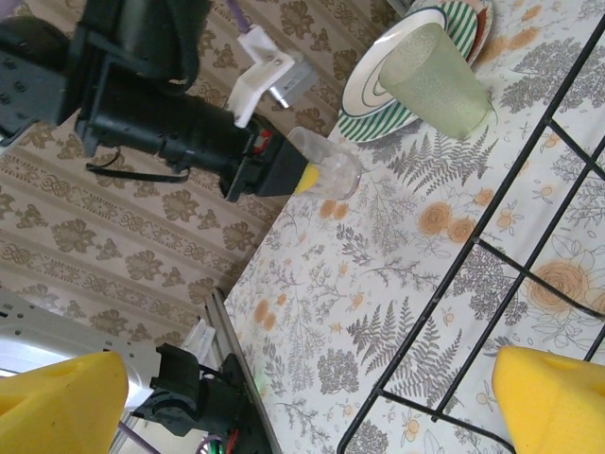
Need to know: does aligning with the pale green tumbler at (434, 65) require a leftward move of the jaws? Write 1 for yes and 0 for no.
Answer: 0
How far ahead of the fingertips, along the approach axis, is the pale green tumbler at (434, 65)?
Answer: 32.1 centimetres.
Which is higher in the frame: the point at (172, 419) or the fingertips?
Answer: The fingertips.
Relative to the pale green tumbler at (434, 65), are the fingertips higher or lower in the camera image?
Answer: Lower.
